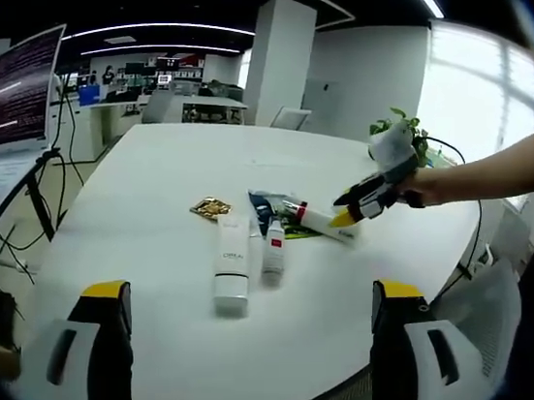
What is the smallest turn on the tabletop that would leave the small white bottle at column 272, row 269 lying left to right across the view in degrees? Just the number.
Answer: 88
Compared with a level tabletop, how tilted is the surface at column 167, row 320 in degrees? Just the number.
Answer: 0
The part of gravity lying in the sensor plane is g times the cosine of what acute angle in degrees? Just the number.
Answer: 30
